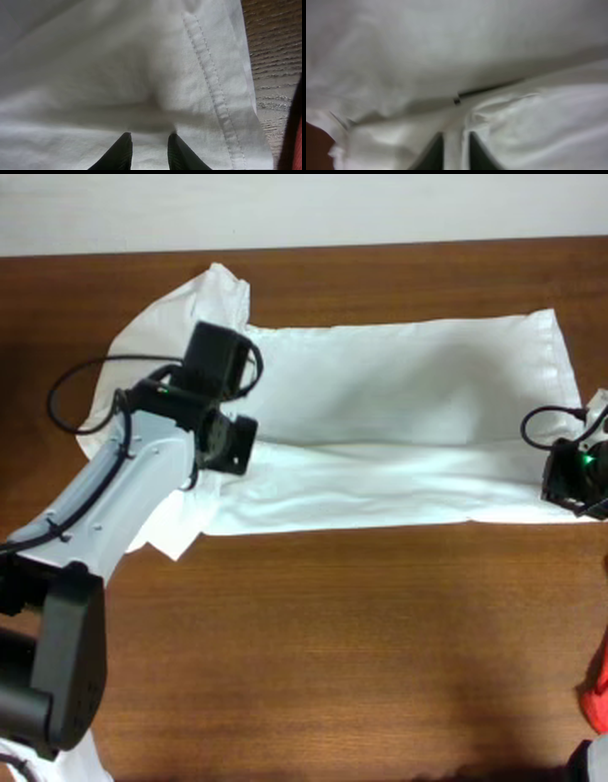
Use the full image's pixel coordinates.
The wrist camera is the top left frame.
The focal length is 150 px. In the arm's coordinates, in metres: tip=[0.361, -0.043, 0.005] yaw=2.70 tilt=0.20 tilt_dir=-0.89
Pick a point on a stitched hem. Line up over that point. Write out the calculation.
Stitched hem: at (212, 89)
Where the gripper would land: (152, 129)
Gap right in the picture ≈ 0.035 m
Gap up in the picture ≈ 0.031 m
Picture right, in the arm's axes = (cos(yaw), sin(yaw)) = (cos(2.70), sin(2.70)) = (-0.904, 0.427)
Picture up, in the arm's axes = (-sin(yaw), cos(yaw)) = (-0.427, -0.904)
Move = gap right * picture right + gap up * picture up = 0.035 * (-0.904, 0.427) + 0.031 * (-0.427, -0.904) = (-0.045, -0.013) m
New position = tip + move = (0.361, -0.043) + (-0.045, -0.013) = (0.316, -0.056) m
Distance to move = sqrt((-0.045)^2 + (-0.013)^2) = 0.047 m
Lined up before the move (within 0.02 m)? 0.047 >= 0.02, so no
